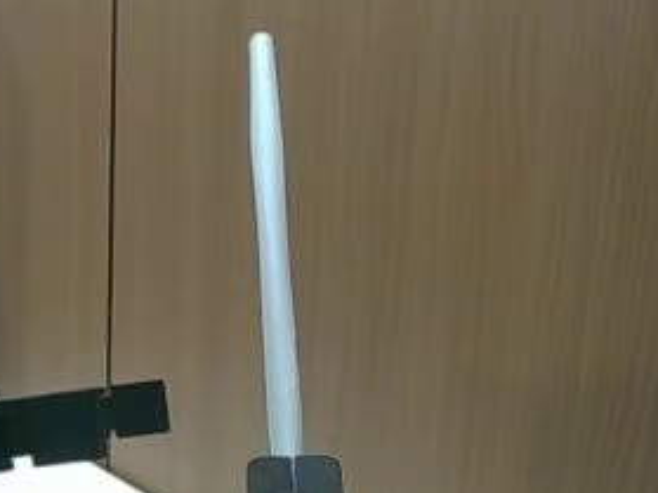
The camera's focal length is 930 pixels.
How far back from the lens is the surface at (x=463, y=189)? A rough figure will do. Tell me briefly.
It's about 19 inches away.
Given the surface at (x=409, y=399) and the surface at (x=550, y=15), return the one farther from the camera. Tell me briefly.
The surface at (x=409, y=399), by depth.
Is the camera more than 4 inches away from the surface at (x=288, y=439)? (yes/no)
yes
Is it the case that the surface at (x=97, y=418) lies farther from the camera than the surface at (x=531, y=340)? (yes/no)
no
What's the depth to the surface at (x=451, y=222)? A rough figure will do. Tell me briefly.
About 20 inches.
